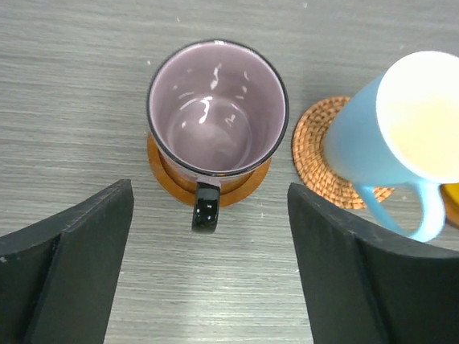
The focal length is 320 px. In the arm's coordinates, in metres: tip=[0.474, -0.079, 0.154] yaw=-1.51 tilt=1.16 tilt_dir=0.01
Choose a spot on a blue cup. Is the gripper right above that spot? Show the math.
Blue cup: pixel (400, 134)
Going straight down, the gripper lands at: (202, 199)
Error right in the image ≈ 0.126 m
Error up in the image ≈ 0.041 m
Image right, in the arm's axes = (cos(yaw), sin(yaw)) = (cos(-1.51), sin(-1.51)) = (0.061, -0.998)
Image up, in the arm's axes = (-sin(yaw), cos(yaw)) = (0.998, 0.061)
Move = error right × image right + error up × image up = 0.126 × (0.061, -0.998) + 0.041 × (0.998, 0.061) = (0.049, -0.123) m
Goal = tip + move = (0.474, -0.079) + (0.049, -0.123) = (0.523, -0.202) m
Length of the move = √(0.049² + (-0.123)²) = 0.132 m
Lined up (within 0.02 m)? 0.132 ≥ 0.02, so no
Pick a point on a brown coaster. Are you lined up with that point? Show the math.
Brown coaster: pixel (318, 177)
Going straight down, the gripper lands at: (202, 199)
Error right in the image ≈ 0.109 m
Error up in the image ≈ 0.031 m
Image right, in the arm's axes = (cos(yaw), sin(yaw)) = (cos(-1.51), sin(-1.51)) = (0.061, -0.998)
Image up, in the arm's axes = (-sin(yaw), cos(yaw)) = (0.998, 0.061)
Move = error right × image right + error up × image up = 0.109 × (0.061, -0.998) + 0.031 × (0.998, 0.061) = (0.038, -0.107) m
Goal = tip + move = (0.474, -0.079) + (0.038, -0.107) = (0.512, -0.186) m
Length of the move = √(0.038² + (-0.107)²) = 0.114 m
Lined up (within 0.02 m)? 0.114 ≥ 0.02, so no
